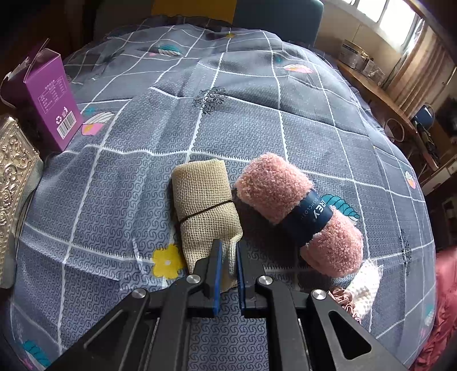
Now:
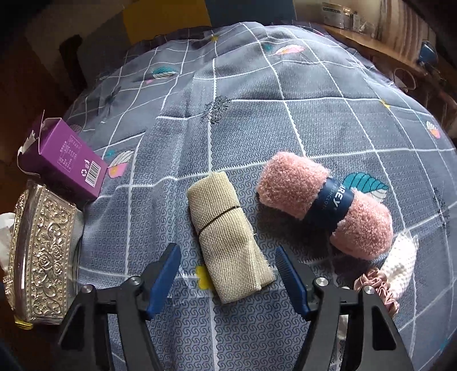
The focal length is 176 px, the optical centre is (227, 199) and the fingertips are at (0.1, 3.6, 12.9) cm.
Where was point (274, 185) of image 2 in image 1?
[257, 182]
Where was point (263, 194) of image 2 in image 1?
[243, 189]
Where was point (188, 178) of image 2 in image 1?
[166, 156]
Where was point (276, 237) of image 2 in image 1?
[246, 237]
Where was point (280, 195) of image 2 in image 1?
[261, 193]
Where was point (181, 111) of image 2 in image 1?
[175, 89]
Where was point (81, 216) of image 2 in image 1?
[41, 167]
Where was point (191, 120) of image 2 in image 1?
[183, 100]
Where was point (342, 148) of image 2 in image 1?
[323, 169]
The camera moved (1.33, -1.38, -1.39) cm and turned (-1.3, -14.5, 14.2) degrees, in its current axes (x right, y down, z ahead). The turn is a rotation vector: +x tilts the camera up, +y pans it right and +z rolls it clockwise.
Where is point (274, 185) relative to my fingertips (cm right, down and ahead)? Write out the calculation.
Same point in image 1: (257, 182)
Lens distortion: small
With the camera's turn undone = (257, 182) rotated by (1.3, 14.5, -14.2) degrees = (299, 163)
Disparity in x = 299 - 274 = 25 px
Pixels from centre = 299 - 227 = 72 px
Depth = (focal length * move right - pixels from centre * move ahead) / disparity = (176 * 1.33 - 72 * (-1.39)) / 25 = (234.08 - (-100.08)) / 25 = 334.16 / 25 = 13.4 cm
Right of the camera = (x - centre x) * depth / focal length = (274 - 227) * 13.4 / 176 = 3.6 cm
Down from the camera = (y - centre y) * depth / focal length = (185 - 199) * 13.4 / 176 = -1.1 cm
From the fingertips = (right, down, depth) - fingertips = (3.6, -1.1, 13.4) - (0.1, 3.6, 12.9) = (3.5, -4.7, 0.5) cm
If I closed now, would that point be between the fingertips? no
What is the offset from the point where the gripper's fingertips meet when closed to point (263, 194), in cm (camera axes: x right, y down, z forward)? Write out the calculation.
Same point in image 1: (243, 189)
Lens distortion: small
With the camera's turn undone = (243, 189) rotated by (1.3, 14.5, -14.2) degrees = (286, 175)
Disparity in x = 286 - 263 = 23 px
Pixels from centre = 286 - 227 = 59 px
Depth = (focal length * move right - pixels from centre * move ahead) / disparity = (176 * 1.33 - 59 * (-1.39)) / 23 = (234.08 - (-82.01)) / 23 = 316.09 / 23 = 13.7 cm
Right of the camera = (x - centre x) * depth / focal length = (263 - 227) * 13.7 / 176 = 2.8 cm
Down from the camera = (y - centre y) * depth / focal length = (194 - 199) * 13.7 / 176 = -0.4 cm
From the fingertips = (right, down, depth) - fingertips = (2.8, -0.4, 13.7) - (0.1, 3.6, 12.9) = (2.7, -4.0, 0.8) cm
If I closed now, would that point be between the fingertips? no
